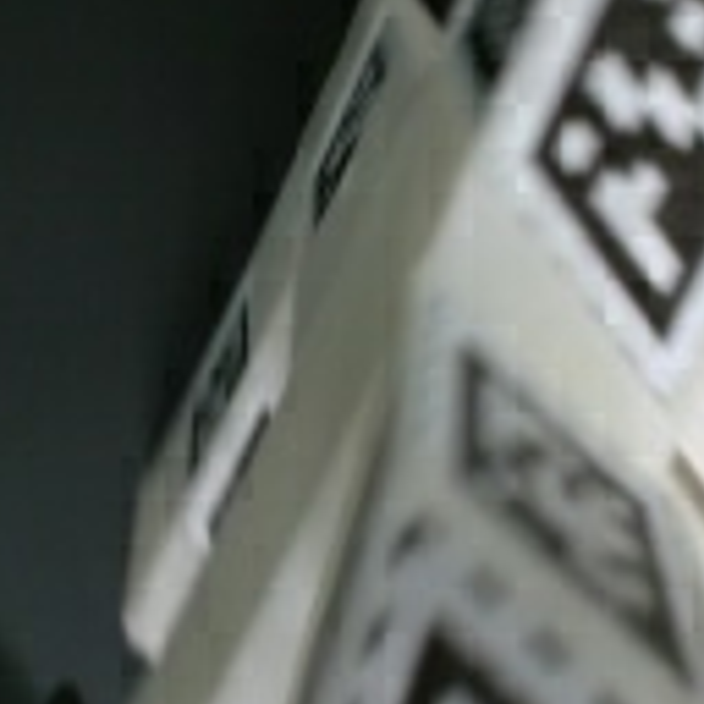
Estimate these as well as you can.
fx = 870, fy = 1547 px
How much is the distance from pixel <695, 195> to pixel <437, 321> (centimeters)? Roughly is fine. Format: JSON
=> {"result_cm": 3}
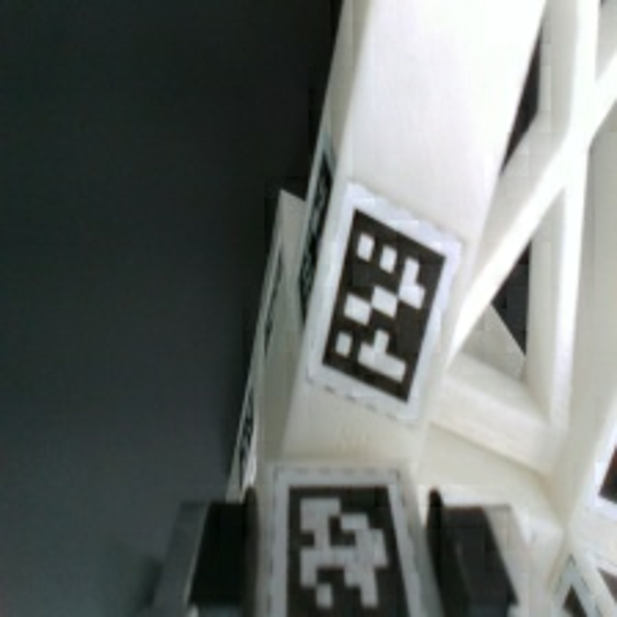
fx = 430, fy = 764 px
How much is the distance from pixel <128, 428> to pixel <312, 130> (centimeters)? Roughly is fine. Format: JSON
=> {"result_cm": 12}
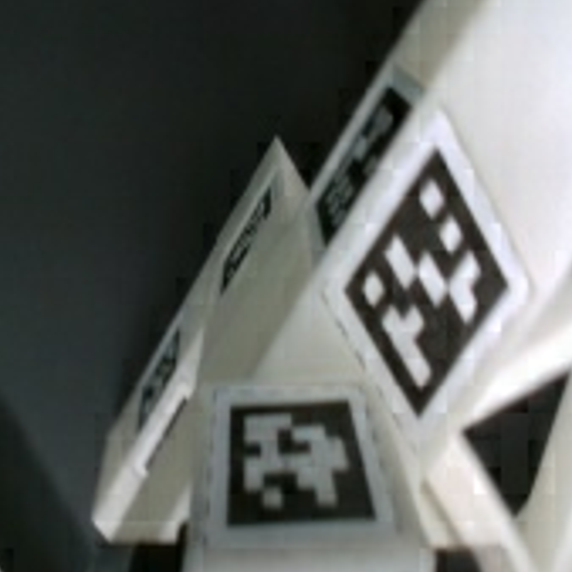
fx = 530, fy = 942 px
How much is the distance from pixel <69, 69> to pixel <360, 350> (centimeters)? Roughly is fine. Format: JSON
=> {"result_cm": 12}
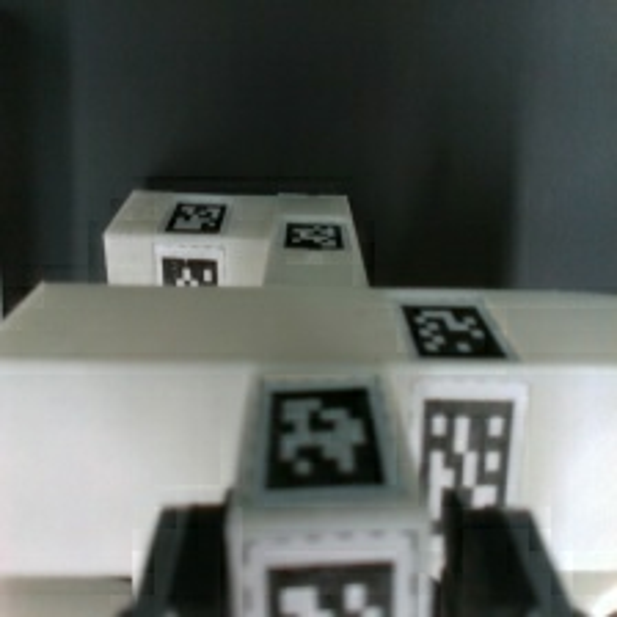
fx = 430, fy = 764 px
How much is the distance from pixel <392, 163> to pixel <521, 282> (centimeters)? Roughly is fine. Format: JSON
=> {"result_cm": 7}
